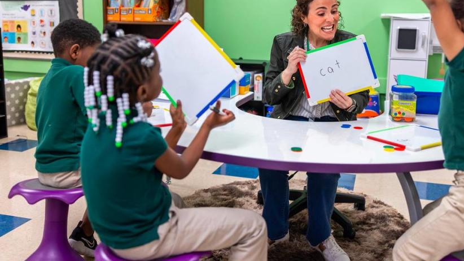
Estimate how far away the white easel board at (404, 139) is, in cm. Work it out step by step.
Endpoints: (365, 137), (440, 137)
Physical span ≈ 26.3 cm
Span in pixels = 440 - 365 = 75 px
Focal length ≈ 440 px
Distance = focal length * physical span / span in pixels = 440 * 26.3 / 75 = 154.3 cm
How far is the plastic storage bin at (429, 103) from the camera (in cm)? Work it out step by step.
Endpoints: (416, 103), (440, 103)
Physical span ≈ 10.4 cm
Span in pixels = 440 - 416 = 24 px
Distance = focal length * physical span / span in pixels = 440 * 10.4 / 24 = 190.7 cm
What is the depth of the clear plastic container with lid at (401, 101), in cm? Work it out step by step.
Endpoints: (403, 85), (403, 121)
Physical span ≈ 15.1 cm
Span in pixels = 121 - 85 = 36 px
Distance = focal length * physical span / span in pixels = 440 * 15.1 / 36 = 184.6 cm
